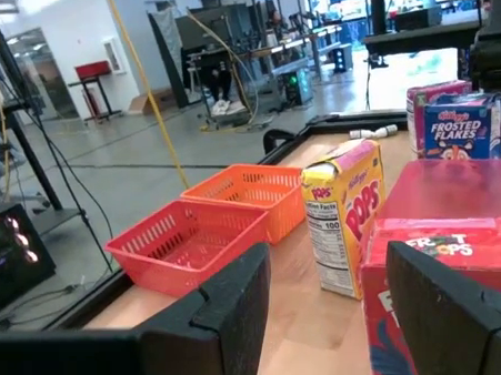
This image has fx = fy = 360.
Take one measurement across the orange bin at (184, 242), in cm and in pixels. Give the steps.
True size ≈ 13.4 cm
Edges: (131, 278), (240, 208)
Apparent size = √((240 − 131)² + (278 − 208)²) = 130 px
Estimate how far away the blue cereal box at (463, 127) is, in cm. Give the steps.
True size ≈ 7.0 cm
Edges: (463, 94), (463, 159)
Apparent size = 159 − 94 = 65 px
Depth = focal length × true size / apparent size = 360 × 7.0 / 65 = 38.8 cm
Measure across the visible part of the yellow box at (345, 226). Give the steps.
True size ≈ 12.8 cm
Edges: (339, 146), (351, 295)
Apparent size = √((351 − 339)² + (295 − 146)²) = 149 px
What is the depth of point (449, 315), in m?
0.070
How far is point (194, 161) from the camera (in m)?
3.458
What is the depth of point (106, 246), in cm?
37.1
